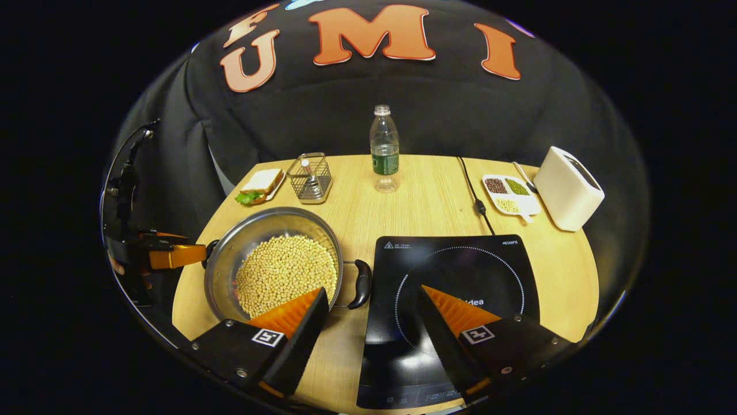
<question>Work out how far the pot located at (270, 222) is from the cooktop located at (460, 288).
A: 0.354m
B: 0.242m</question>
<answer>A</answer>
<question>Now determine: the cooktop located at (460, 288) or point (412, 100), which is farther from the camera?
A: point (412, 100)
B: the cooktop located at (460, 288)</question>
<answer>A</answer>
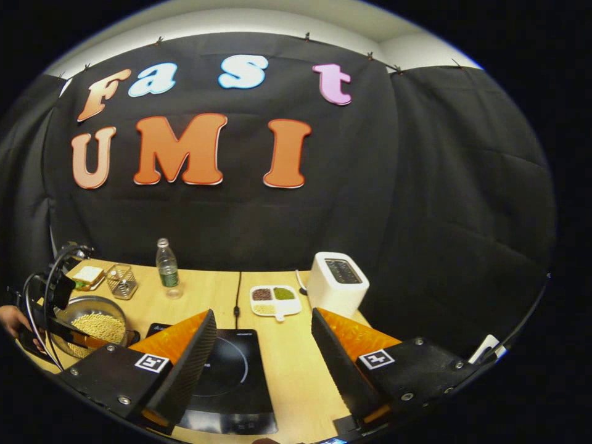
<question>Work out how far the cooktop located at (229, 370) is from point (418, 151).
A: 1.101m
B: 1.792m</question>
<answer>A</answer>
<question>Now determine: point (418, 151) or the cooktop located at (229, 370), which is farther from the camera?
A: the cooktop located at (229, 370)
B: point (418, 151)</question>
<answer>B</answer>
